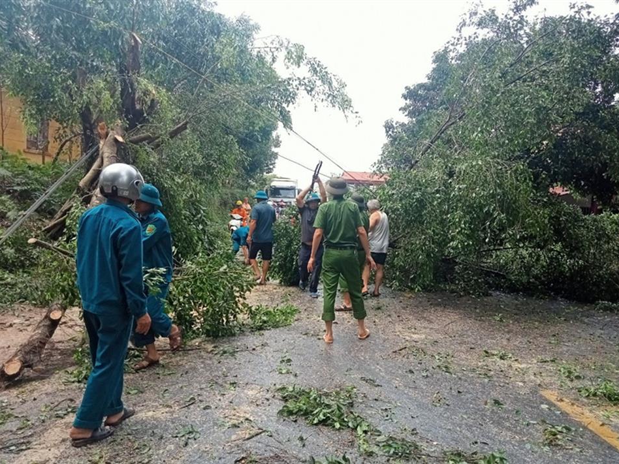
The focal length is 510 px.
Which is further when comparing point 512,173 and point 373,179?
point 373,179

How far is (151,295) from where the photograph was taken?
4544 mm

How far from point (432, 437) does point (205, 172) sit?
728 cm

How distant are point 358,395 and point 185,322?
7.71 ft

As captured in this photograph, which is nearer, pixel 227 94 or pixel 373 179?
pixel 227 94

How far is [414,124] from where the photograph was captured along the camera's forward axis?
1574 centimetres

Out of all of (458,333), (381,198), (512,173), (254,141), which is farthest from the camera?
(254,141)

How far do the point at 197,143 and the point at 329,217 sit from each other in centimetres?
428

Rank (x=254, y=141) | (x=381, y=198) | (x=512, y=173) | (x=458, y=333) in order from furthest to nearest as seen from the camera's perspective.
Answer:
(x=254, y=141) > (x=381, y=198) > (x=512, y=173) > (x=458, y=333)

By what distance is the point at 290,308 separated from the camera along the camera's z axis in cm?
704

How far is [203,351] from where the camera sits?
523 centimetres

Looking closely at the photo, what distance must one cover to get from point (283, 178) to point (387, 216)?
2296 centimetres

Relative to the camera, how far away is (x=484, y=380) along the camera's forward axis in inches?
181

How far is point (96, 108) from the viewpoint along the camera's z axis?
7.65 metres

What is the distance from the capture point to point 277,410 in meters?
3.67

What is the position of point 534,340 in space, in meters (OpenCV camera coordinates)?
(2.70, 1.30, 6.17)

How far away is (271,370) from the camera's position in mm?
4606

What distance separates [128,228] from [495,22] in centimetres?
918

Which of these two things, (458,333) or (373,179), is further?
(373,179)

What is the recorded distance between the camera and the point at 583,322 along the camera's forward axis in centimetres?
749

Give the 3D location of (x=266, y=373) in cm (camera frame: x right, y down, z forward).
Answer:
(-38, 125, 452)

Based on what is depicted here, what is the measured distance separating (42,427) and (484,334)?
16.1 ft

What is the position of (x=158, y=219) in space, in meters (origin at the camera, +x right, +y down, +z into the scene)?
(-1.33, -0.11, 4.48)
